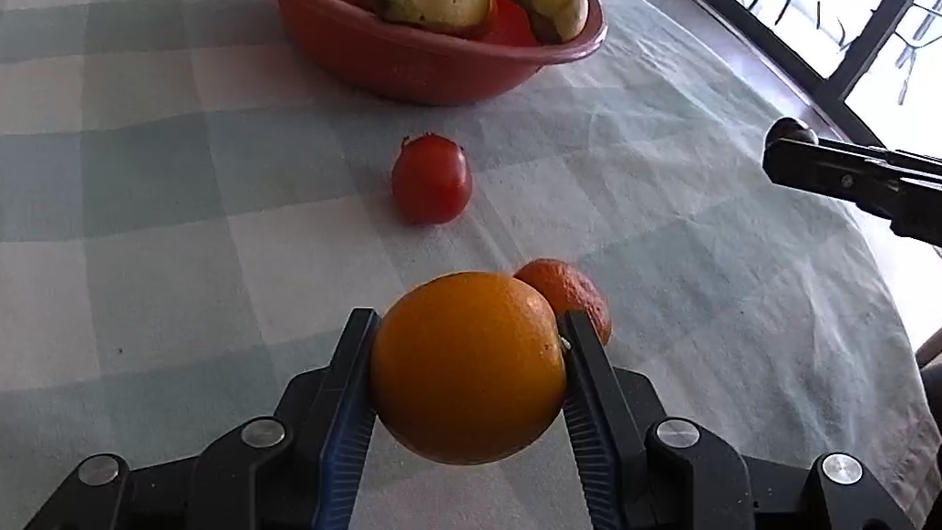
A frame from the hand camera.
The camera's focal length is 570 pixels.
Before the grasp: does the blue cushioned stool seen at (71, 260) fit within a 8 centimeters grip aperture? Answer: not in view
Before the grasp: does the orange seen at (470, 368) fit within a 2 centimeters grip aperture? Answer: no
